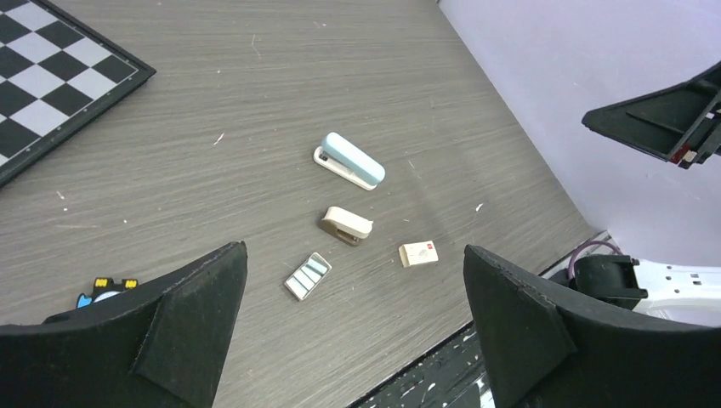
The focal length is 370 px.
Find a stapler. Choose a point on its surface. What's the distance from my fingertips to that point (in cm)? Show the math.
Where the fingertips would meet: pixel (354, 250), depth ≈ 14.9 cm
Stapler: pixel (338, 156), depth ≈ 52.1 cm
Forward = object depth - fingertip depth = 52.1 - 14.9 = 37.2 cm
Right of the fingertips ≈ -2.8 cm
Down from the fingertips ≈ -8.8 cm
Distance = √(forward² + right² + down²) = √(37.2² + (-2.8)² + (-8.8)²) = 38.3 cm
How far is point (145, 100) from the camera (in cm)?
47.4
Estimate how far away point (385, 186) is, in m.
0.59
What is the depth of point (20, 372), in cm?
5.3
